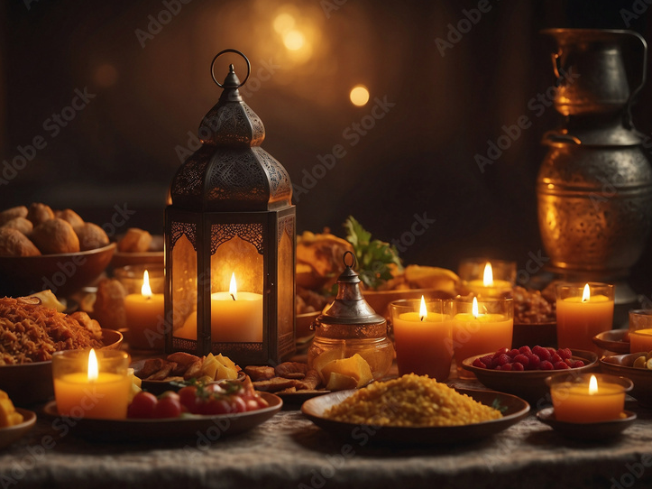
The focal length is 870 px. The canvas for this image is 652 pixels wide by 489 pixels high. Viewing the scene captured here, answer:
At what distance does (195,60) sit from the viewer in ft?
15.5

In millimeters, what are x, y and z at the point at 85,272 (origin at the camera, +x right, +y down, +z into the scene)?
(-847, 97, 3020)

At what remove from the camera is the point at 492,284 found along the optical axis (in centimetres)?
317

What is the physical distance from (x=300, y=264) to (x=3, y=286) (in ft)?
3.43

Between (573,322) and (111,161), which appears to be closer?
(573,322)

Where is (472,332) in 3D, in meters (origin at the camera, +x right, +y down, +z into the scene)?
(0.43, 0.26, 2.60)

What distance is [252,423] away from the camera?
2.00 metres

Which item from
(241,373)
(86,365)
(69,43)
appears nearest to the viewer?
(86,365)

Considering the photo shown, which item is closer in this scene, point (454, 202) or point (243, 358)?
point (243, 358)

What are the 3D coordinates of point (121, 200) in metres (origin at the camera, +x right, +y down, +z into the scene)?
(-1.14, -0.24, 4.80)

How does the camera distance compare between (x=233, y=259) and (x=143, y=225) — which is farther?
(x=143, y=225)

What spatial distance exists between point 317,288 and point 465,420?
1.30 metres

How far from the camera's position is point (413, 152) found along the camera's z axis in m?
4.79

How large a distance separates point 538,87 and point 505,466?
119 inches

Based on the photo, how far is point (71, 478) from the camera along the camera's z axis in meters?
1.76

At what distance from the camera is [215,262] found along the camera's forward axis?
2.58 m

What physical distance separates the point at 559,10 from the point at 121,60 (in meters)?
2.29

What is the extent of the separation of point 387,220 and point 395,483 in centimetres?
311

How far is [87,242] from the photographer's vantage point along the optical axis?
3.06 metres

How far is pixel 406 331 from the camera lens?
2.50 meters

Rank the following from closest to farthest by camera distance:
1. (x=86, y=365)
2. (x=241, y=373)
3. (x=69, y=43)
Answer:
(x=86, y=365) < (x=241, y=373) < (x=69, y=43)

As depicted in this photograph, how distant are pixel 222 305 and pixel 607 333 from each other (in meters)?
1.16

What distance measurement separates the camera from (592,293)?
279 centimetres
